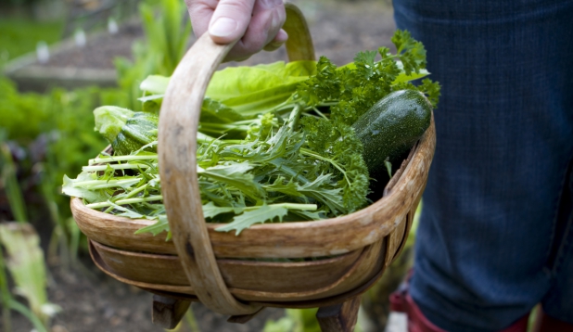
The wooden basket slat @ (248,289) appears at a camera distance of 59.6 cm.
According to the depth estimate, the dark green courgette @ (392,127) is 67.4 cm from the camera.
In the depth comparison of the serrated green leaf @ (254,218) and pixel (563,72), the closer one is the serrated green leaf @ (254,218).
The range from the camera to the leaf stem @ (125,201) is 63.3 cm.
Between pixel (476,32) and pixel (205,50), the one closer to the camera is pixel (205,50).
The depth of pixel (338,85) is 71.4 cm.
